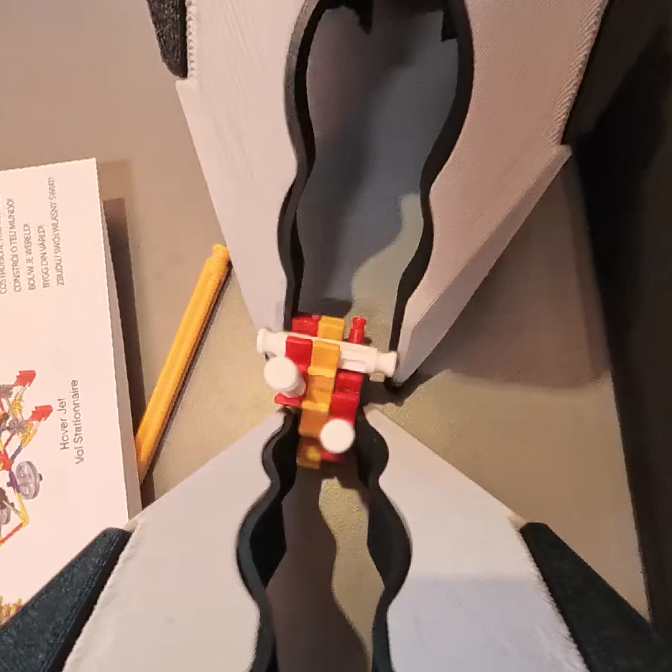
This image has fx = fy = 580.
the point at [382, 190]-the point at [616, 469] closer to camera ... The point at [616, 469].
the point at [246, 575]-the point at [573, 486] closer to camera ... The point at [246, 575].
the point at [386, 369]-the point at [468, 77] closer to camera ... The point at [468, 77].
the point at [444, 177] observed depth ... 0.121m.
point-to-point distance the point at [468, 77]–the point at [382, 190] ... 0.059m.
